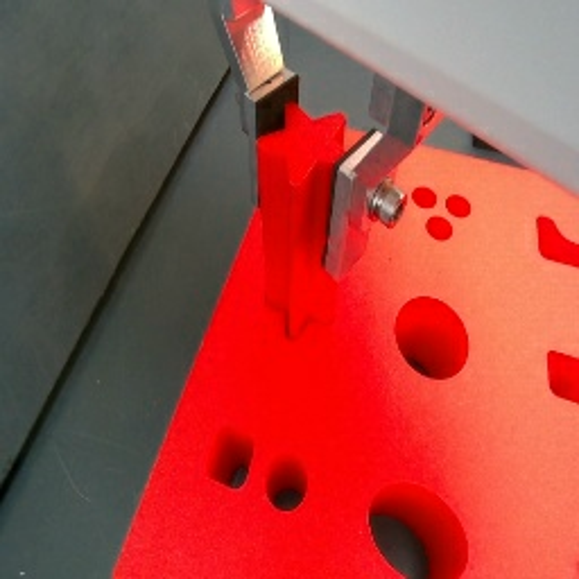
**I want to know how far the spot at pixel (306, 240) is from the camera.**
About 13.7 centimeters.

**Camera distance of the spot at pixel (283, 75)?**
About 13.3 centimeters.

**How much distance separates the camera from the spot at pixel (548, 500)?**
About 14.1 centimeters.

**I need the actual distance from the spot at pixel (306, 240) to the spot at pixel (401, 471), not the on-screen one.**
About 8.3 centimeters.

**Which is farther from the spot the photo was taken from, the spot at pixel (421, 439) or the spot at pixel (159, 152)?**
The spot at pixel (159, 152).

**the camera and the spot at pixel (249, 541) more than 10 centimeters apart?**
Yes.

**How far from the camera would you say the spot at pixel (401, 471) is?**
About 14.8 centimeters.

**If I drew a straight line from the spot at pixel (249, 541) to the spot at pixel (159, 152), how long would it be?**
About 24.9 centimeters.

